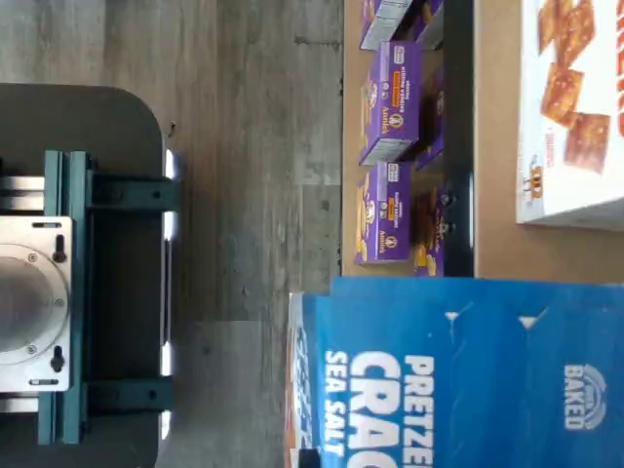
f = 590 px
Estimate how far the spot at pixel (x=260, y=337) lies from the spot at pixel (x=152, y=385) in the physical scene. Measure in cm. Return JSON.
=> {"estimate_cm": 37.1}
Give the pixel coordinates of a shelf board. Return JSON.
=> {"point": [491, 97]}
depth of the spot at pixel (x=194, y=419)
Measure in cm. Return JSON.
=> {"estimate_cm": 102.1}
